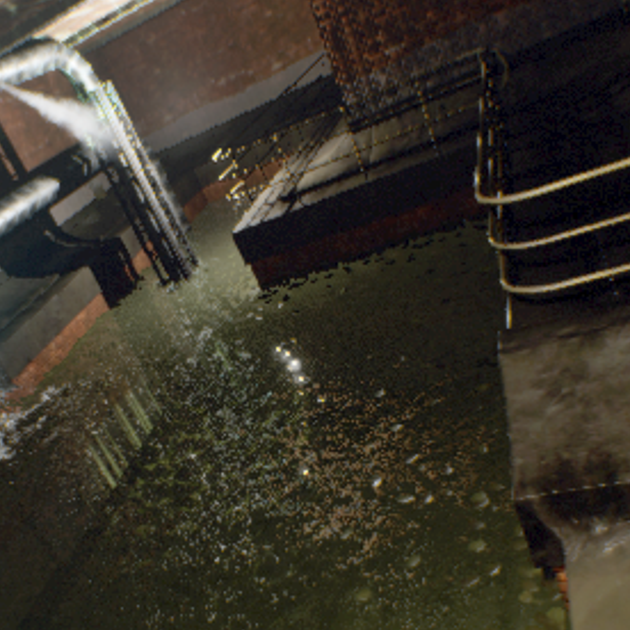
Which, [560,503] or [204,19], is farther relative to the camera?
[204,19]

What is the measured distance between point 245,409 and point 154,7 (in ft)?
35.2

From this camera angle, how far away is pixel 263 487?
49.7 ft

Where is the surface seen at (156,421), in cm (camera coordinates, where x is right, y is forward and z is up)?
(-418, 1845, -282)

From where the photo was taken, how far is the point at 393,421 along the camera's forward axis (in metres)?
15.0

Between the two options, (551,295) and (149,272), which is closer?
(551,295)

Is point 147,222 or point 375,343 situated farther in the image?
point 147,222

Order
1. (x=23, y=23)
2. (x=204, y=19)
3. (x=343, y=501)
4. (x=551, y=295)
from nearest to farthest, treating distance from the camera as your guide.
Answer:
(x=551, y=295)
(x=23, y=23)
(x=343, y=501)
(x=204, y=19)

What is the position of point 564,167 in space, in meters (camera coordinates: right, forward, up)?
(3.03, 9.99, 1.73)

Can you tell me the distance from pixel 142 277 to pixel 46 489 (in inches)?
284

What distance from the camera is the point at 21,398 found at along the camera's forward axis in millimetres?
14122

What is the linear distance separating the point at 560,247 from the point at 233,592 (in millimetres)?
8668

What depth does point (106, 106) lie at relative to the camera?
15.9 m

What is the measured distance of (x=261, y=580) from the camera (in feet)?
42.8

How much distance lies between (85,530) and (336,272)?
7530 millimetres

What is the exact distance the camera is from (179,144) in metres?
26.7

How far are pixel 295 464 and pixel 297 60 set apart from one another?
581 inches

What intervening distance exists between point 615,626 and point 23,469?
12.1 metres

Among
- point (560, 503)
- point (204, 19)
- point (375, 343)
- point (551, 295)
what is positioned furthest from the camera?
point (204, 19)

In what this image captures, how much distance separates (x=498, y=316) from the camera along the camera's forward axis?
14.1 metres

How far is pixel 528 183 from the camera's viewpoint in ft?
32.8

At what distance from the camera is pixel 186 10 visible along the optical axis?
81.4ft

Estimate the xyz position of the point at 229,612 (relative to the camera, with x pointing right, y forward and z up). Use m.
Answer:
(-1.56, 12.51, -5.42)
